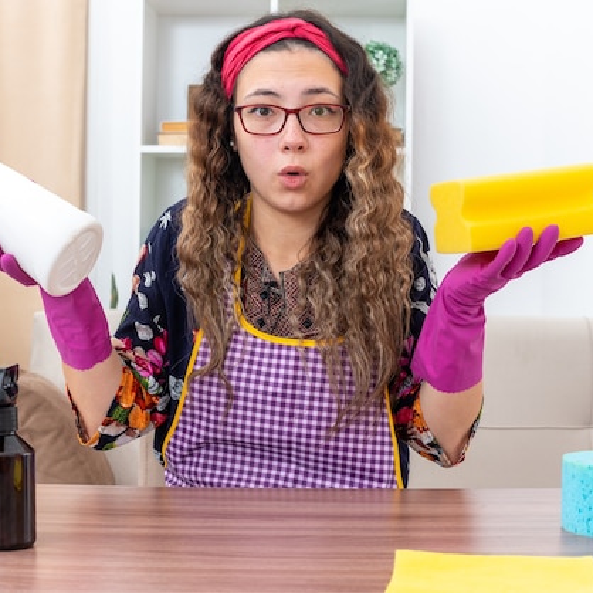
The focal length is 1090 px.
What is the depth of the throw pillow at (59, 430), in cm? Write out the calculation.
Opposite edges: (31, 371), (72, 484)
Physical size ≈ 27.0 cm
Size in pixels = √((72 - 31)² + (484 - 371)²) = 120 px
Distance from the camera = focal length · physical size / size in pixels = 1090 · 27.0 / 120 = 245.2 cm
